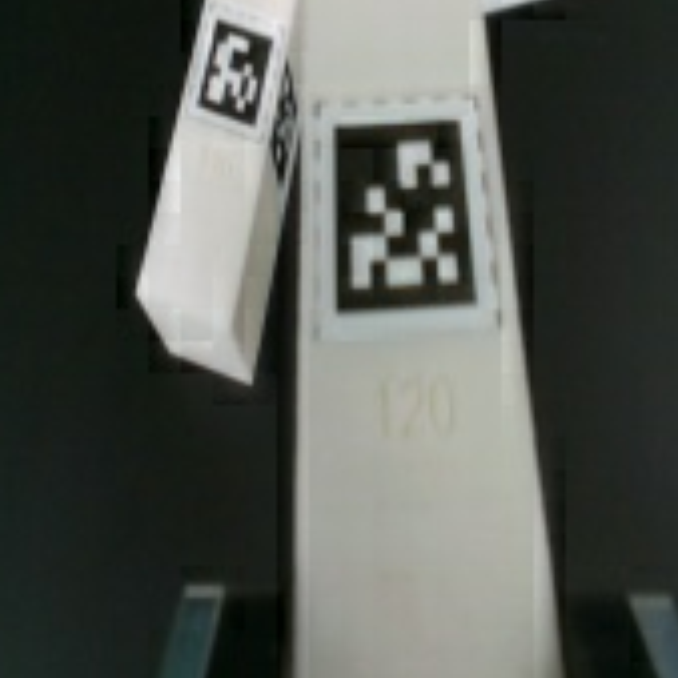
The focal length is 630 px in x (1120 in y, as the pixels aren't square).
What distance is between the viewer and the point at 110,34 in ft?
0.85

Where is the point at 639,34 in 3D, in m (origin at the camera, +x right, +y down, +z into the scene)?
(0.116, -0.066, 0.237)

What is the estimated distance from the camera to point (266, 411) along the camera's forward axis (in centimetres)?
22.0

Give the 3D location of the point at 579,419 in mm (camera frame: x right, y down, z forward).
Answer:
(81, 15, 209)

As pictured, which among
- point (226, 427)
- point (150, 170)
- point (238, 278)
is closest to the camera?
point (238, 278)

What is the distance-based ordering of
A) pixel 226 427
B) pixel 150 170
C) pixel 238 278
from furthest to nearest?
pixel 150 170, pixel 226 427, pixel 238 278

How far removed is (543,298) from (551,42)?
0.06 meters

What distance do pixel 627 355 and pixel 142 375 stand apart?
16.8cm

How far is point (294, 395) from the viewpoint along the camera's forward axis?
220 mm

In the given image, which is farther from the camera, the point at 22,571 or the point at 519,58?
the point at 519,58

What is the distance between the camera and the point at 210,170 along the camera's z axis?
20.7 centimetres

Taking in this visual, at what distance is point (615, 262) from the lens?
0.22 m

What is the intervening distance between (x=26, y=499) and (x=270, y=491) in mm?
82

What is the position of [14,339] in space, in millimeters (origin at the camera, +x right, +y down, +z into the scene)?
(-115, 0, 235)

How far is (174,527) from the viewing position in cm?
21.5

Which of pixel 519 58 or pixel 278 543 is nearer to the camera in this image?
pixel 278 543

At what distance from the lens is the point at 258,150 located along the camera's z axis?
0.681ft

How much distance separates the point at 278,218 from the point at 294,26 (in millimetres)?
38

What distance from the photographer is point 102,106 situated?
252 millimetres

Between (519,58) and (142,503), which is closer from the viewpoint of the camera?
(142,503)

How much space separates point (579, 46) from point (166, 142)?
0.16m

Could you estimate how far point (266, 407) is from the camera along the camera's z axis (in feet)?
0.72

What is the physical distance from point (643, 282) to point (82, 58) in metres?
0.22
